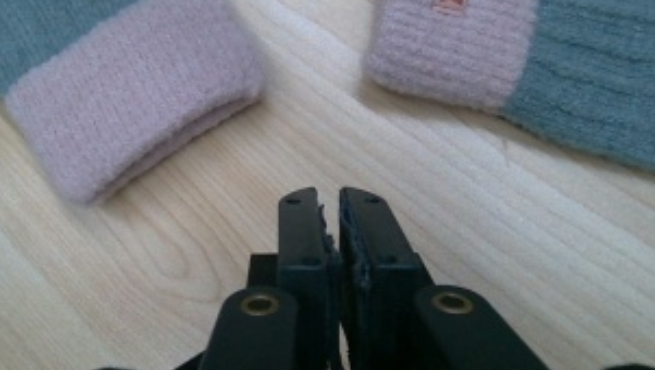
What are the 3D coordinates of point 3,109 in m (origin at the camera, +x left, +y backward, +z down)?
(0.119, -0.165, -0.028)

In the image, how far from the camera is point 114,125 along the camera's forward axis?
0.156 meters

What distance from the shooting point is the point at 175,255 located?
154 millimetres

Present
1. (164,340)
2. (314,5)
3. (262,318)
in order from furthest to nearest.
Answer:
(314,5), (164,340), (262,318)

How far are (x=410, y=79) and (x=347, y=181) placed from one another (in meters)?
0.040

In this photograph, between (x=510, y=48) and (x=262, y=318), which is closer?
(x=262, y=318)

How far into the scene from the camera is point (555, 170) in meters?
0.165

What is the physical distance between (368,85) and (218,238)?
0.245 ft

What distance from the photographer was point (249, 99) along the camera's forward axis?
0.163 m

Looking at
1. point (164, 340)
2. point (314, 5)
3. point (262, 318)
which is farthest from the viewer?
point (314, 5)

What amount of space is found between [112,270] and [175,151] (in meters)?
0.046

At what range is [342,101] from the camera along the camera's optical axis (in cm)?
16.9

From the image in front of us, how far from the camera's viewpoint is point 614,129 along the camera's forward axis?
16.1 cm

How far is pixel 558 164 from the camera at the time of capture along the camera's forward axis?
166 millimetres

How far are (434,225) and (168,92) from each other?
0.099 metres

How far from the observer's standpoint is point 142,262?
0.153 meters

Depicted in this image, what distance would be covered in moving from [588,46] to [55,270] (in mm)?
192

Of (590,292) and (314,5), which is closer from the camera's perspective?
(590,292)

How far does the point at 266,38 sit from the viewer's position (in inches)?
6.84

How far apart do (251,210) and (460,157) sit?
7.3 cm

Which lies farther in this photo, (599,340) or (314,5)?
(314,5)

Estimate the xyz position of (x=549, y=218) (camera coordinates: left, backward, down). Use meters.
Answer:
(-0.073, -0.161, 0.011)

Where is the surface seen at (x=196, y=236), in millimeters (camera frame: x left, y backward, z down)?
(44, -156, 17)
